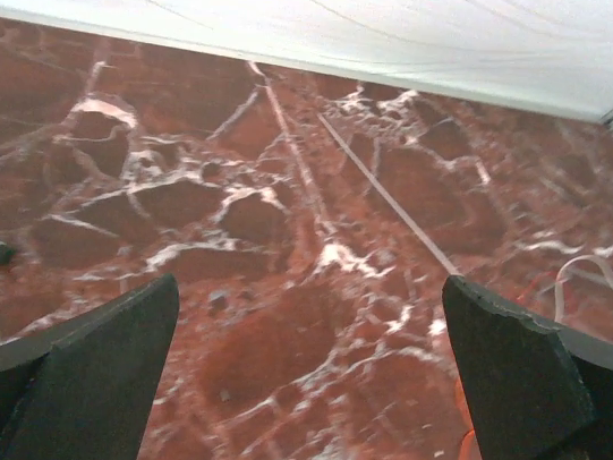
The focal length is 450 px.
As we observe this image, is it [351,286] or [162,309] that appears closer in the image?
[162,309]

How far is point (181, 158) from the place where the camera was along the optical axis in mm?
472

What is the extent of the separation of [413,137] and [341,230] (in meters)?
0.21

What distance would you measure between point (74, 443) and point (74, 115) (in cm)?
44.7

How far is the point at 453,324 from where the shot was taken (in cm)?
14.1

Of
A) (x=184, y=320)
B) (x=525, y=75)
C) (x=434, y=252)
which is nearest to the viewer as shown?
(x=184, y=320)

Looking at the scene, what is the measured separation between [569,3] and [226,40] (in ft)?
1.60

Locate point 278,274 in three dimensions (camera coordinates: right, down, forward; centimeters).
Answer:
(-2.8, 4.4, 43.8)

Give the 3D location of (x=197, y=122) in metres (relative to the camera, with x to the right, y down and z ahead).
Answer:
(-0.123, -0.122, 0.504)

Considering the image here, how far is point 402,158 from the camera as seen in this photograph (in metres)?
0.59

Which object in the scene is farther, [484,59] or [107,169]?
[484,59]

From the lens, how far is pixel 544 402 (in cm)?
8.6

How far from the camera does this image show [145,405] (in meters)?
0.12

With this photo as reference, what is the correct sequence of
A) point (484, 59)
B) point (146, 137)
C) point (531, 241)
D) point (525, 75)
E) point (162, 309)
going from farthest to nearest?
1. point (525, 75)
2. point (484, 59)
3. point (531, 241)
4. point (146, 137)
5. point (162, 309)

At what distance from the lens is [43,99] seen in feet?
1.49

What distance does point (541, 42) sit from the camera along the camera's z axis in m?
0.68

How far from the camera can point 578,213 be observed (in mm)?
651

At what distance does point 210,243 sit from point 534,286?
0.40 m

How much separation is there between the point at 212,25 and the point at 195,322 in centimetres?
39.3

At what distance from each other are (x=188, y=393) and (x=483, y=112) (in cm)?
60.9

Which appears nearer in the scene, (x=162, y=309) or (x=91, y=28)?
(x=162, y=309)

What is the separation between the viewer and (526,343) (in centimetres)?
9.3

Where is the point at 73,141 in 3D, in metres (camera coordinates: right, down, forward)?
(-0.232, -0.088, 0.440)
